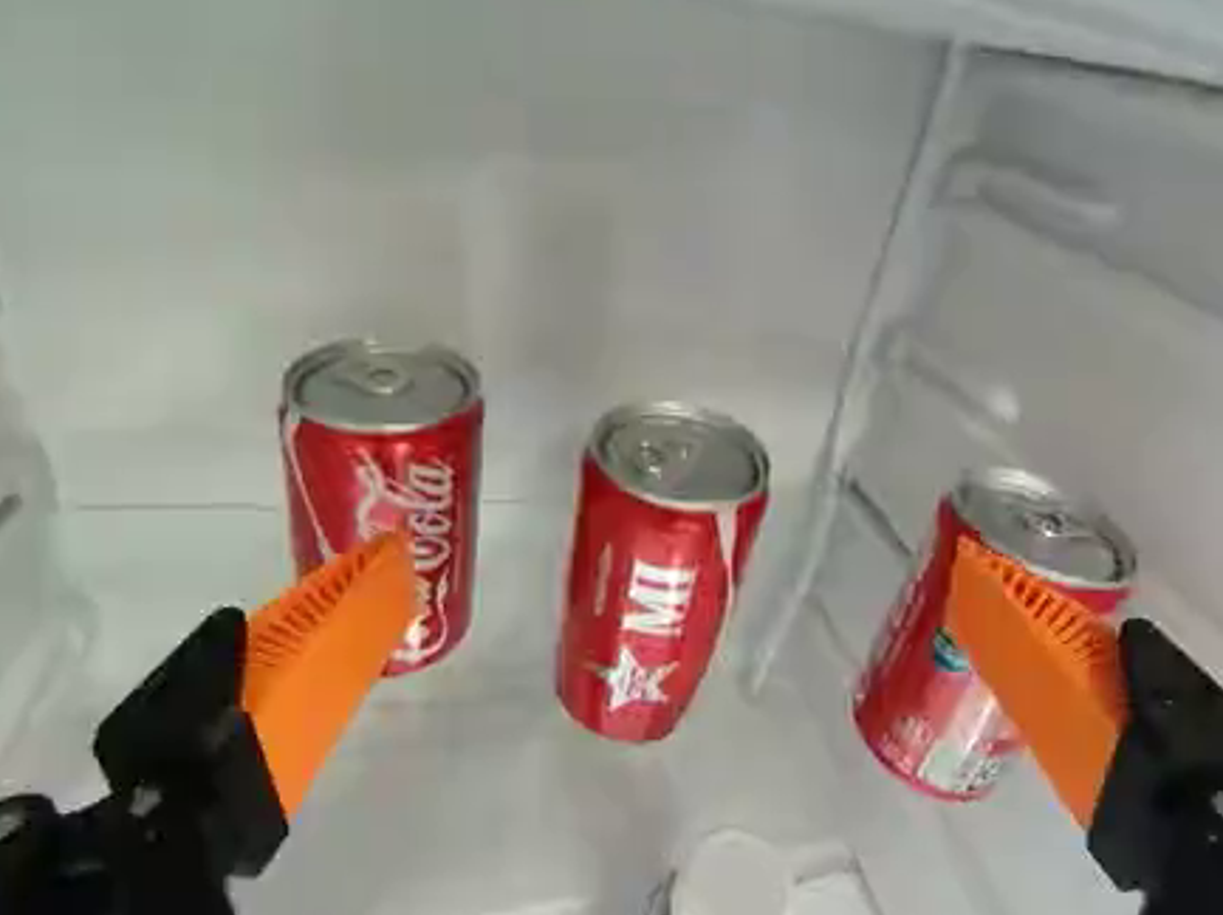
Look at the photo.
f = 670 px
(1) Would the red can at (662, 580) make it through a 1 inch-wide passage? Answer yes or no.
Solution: no
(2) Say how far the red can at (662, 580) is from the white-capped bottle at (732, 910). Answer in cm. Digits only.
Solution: 12.2
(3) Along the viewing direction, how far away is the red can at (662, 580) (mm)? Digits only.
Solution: 191
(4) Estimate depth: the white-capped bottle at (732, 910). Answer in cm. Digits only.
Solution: 22.0
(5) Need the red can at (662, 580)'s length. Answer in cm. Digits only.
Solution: 11.1
